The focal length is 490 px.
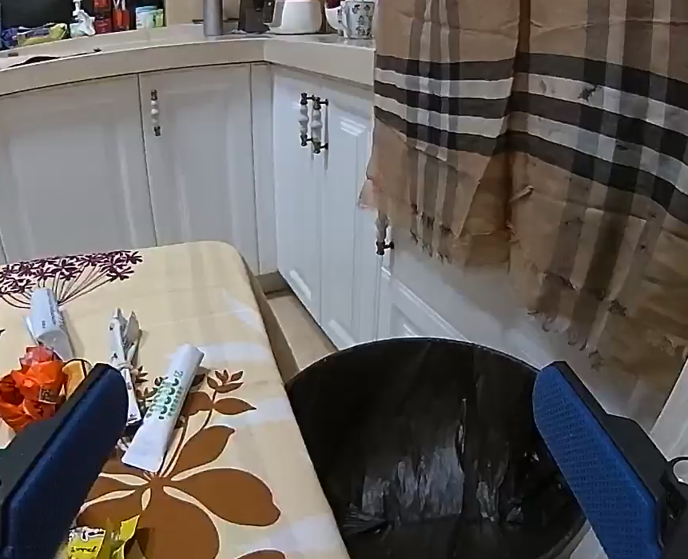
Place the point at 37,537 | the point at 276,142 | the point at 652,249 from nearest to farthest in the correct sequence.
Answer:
the point at 37,537, the point at 652,249, the point at 276,142

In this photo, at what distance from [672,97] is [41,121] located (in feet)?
4.070

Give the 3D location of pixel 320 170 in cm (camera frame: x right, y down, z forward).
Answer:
(-5.2, -23.7, 106.0)

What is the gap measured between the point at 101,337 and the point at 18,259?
103.6 centimetres

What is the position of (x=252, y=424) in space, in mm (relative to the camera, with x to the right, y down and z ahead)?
(-55, 89, 289)

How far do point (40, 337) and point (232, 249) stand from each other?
0.743ft

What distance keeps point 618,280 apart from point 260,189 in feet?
3.664

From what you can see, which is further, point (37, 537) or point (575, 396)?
point (575, 396)

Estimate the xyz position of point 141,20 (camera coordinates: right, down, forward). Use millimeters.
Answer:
(-726, -908, 1472)

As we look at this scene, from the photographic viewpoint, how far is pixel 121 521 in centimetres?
21.8

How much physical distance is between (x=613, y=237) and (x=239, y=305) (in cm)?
32.5

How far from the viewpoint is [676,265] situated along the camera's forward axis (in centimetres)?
32.9

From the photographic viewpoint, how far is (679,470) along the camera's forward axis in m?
0.067

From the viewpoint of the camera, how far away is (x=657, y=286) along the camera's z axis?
1.139 feet

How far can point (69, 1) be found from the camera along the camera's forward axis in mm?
1322

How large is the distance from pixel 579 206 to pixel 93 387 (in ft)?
1.350

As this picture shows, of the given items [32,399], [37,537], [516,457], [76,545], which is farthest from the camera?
[516,457]

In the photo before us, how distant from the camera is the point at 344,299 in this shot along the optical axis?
109.4cm

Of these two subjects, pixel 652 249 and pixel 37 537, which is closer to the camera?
pixel 37 537

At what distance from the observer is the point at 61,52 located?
4.342ft

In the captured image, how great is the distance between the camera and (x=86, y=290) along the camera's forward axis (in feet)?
1.339

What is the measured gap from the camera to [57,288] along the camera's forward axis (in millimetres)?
406

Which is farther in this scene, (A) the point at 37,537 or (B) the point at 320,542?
(B) the point at 320,542
